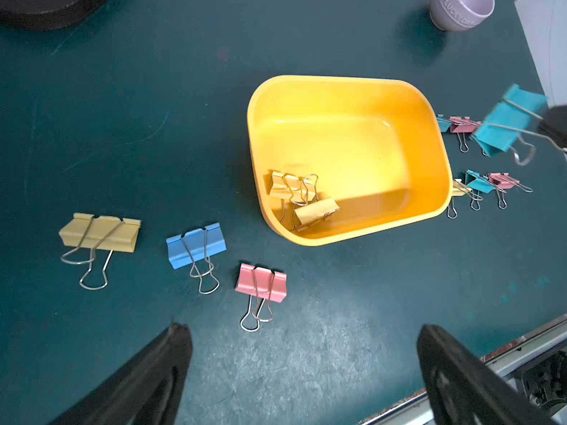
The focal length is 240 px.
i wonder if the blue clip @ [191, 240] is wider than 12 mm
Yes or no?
yes
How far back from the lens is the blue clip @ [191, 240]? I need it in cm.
23.7 cm
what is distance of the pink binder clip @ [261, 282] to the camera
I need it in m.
0.250 m
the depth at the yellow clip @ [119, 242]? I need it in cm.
21.1 cm
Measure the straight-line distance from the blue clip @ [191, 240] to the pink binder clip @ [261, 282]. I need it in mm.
80 mm
